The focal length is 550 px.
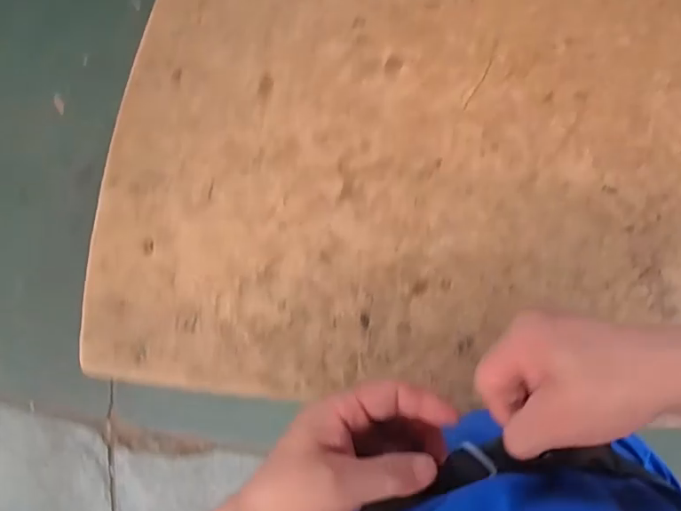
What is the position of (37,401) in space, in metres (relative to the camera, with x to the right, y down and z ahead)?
(-0.909, 0.378, 1.380)

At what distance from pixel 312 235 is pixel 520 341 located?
338 millimetres

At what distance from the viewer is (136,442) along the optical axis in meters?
1.312

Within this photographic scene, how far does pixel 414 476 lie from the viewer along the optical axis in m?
0.283

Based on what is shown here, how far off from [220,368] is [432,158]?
1.038 feet

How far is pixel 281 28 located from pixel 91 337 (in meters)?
0.415

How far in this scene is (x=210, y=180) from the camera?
598 millimetres

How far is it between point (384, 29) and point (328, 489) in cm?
51.6

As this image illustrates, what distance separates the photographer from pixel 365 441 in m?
0.326

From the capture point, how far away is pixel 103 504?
1310 mm

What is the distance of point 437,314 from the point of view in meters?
0.553

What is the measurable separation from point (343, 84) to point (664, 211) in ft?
1.300

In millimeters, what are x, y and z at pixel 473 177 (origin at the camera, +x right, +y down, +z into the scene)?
(139, -85, 570)

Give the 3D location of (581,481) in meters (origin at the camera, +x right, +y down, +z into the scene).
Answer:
(0.132, 0.126, 0.265)

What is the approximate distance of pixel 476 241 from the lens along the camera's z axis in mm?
558

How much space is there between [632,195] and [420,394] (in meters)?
0.398

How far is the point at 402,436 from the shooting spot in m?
0.321

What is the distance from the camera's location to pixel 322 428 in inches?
11.68
